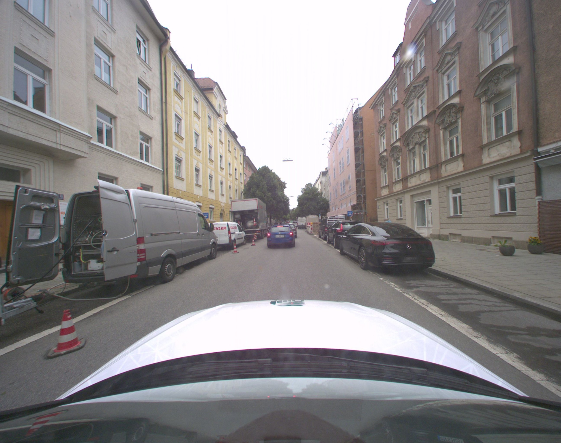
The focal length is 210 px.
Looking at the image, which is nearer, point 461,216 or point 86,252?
point 86,252

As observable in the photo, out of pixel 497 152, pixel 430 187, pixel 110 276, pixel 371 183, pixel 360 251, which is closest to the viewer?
pixel 110 276

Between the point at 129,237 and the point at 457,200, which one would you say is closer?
the point at 129,237

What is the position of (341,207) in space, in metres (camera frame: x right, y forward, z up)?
(9.39, 34.61, 2.11)

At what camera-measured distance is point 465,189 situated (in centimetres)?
1119

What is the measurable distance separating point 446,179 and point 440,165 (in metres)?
1.12

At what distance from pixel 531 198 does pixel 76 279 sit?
14910mm

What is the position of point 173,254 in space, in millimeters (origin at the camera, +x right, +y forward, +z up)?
(-3462, 6553, -1061)

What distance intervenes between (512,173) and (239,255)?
12.6 metres

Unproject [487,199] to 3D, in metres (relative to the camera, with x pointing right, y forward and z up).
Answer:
(9.62, 9.95, 0.95)

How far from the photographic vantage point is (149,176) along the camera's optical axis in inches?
585

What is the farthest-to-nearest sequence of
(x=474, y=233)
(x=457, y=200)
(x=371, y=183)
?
(x=371, y=183) > (x=457, y=200) > (x=474, y=233)

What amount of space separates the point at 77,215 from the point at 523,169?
15150 mm

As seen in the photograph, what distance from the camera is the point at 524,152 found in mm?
8132

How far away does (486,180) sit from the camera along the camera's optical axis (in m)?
9.93

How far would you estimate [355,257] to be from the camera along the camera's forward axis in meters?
7.83

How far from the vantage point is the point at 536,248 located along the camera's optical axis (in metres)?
7.31

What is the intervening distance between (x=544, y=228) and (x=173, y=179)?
21.8 metres

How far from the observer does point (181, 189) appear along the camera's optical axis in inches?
753

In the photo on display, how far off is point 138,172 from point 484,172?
64.3ft

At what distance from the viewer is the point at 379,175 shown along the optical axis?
22309 mm

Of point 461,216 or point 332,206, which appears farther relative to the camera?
point 332,206

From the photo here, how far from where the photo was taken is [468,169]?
10.7 meters
